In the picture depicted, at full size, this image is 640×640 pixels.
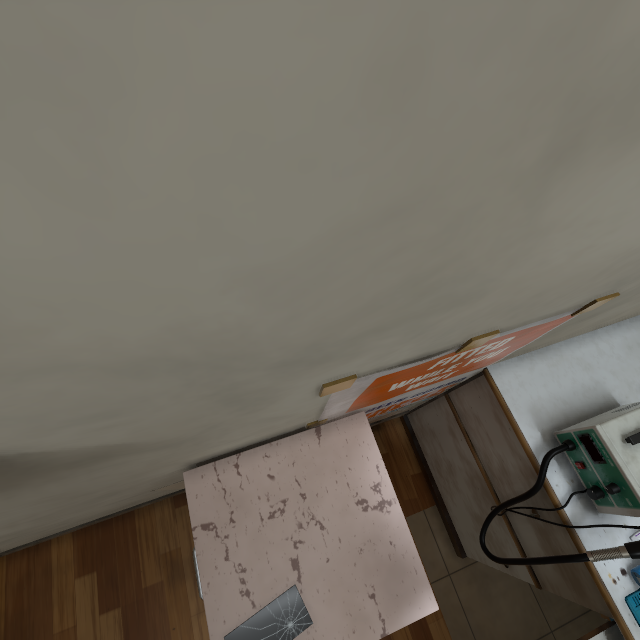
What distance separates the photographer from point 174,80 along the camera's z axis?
0.084 m

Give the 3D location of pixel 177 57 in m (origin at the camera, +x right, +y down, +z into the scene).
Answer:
(-0.033, -0.061, 0.080)

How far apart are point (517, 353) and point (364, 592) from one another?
2.180ft

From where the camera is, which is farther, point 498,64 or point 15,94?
point 498,64

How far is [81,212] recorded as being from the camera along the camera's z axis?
10.8cm

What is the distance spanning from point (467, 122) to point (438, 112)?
1.6cm

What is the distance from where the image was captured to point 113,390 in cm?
24.3

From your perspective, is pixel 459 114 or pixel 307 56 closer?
pixel 307 56

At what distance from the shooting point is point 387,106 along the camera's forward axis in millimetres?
110

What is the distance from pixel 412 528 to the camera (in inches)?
56.02

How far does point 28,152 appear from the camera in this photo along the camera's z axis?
0.287 feet

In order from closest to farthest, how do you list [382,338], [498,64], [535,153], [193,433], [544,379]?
[498,64]
[535,153]
[382,338]
[193,433]
[544,379]

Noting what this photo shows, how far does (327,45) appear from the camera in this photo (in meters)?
0.088

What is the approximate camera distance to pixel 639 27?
0.114m

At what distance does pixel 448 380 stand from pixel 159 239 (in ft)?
2.979

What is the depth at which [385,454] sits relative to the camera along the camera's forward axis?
1.536 meters

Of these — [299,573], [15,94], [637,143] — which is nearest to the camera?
[15,94]

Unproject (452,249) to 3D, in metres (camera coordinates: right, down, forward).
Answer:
(0.085, -0.045, 0.218)

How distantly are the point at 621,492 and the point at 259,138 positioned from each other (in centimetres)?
100.5

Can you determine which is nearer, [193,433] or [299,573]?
[193,433]

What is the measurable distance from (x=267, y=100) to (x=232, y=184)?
1.20 inches

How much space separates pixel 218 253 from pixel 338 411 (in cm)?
62.8

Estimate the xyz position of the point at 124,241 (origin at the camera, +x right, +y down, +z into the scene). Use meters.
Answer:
(-0.071, -0.029, 0.124)
